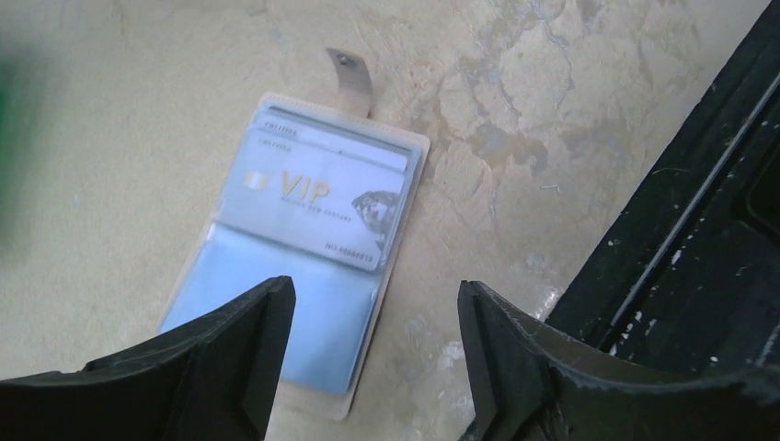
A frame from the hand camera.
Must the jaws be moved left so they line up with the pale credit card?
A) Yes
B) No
A
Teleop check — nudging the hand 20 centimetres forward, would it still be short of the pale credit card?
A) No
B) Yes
A
